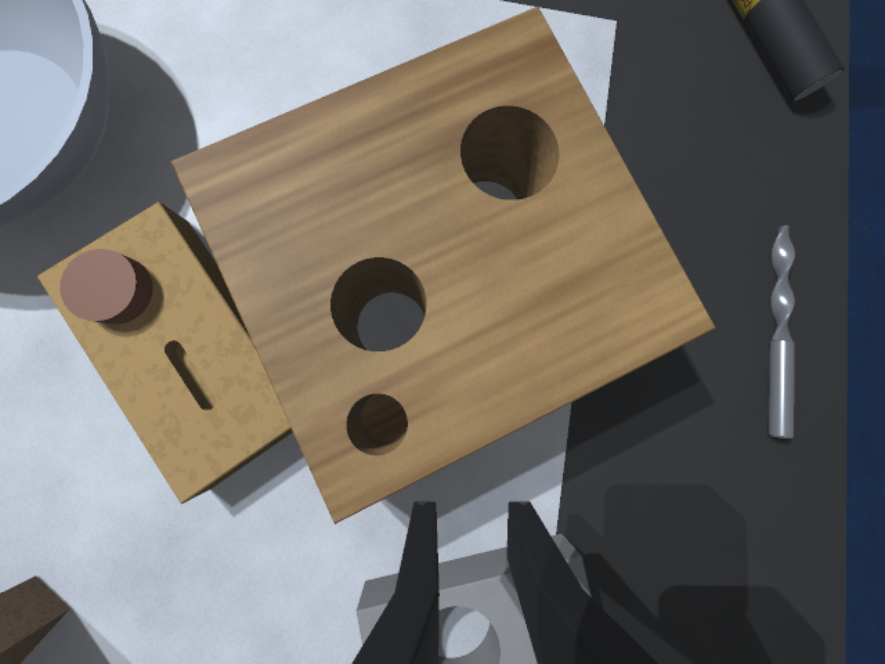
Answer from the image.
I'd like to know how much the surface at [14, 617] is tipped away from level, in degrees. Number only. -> 90
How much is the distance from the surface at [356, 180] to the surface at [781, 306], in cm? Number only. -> 17.1
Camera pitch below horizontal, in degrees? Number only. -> 83
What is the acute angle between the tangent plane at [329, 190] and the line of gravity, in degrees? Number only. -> 90
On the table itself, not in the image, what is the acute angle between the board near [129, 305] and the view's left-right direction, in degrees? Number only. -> 55
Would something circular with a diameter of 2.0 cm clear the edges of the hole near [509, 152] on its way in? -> yep
